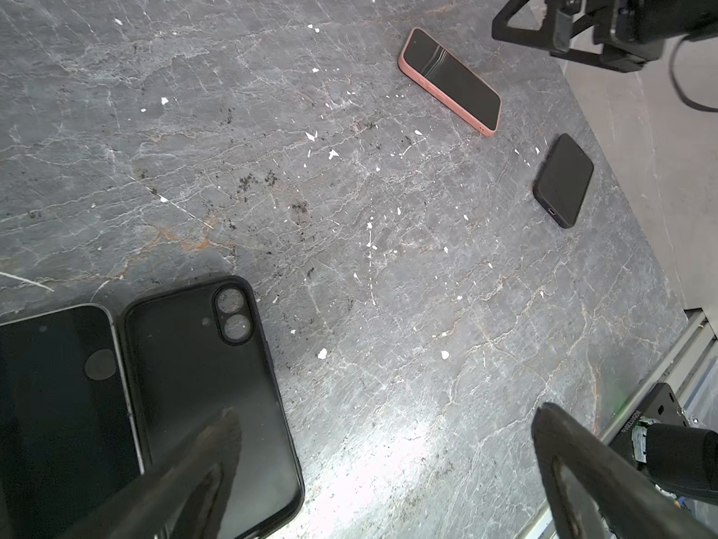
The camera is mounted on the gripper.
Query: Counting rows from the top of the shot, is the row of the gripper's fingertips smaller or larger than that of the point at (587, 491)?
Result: The row number is smaller for the gripper's fingertips.
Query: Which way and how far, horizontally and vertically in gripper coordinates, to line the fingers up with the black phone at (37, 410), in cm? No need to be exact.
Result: It's 18 cm to the left and 5 cm down in the gripper's frame.
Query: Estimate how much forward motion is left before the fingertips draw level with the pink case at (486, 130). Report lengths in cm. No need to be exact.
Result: Still 36 cm.
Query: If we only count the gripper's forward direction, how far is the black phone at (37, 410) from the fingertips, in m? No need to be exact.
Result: About 0.05 m, forward only.
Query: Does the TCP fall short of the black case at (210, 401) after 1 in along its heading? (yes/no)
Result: yes
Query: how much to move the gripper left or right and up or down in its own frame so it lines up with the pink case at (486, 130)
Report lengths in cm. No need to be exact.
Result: The in-plane displacement from the gripper axis to the pink case at (486, 130) amounts to 13 cm to the right and 5 cm up.
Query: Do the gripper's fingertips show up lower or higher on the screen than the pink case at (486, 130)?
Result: In the photo, the gripper's fingertips appear lower than the pink case at (486, 130).
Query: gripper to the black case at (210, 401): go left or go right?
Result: Pretty sure it's left.
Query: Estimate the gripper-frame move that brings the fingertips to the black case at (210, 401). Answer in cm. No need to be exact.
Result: The hand-frame displacement from the fingertips to the black case at (210, 401) is 11 cm to the left, 7 cm down and 7 cm forward.
